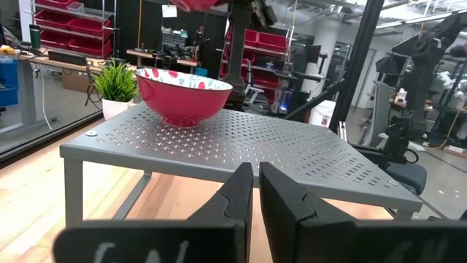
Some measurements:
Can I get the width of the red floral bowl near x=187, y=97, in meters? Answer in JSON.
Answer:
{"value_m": 0.09}
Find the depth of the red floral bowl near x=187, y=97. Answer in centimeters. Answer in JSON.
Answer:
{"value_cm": 24}
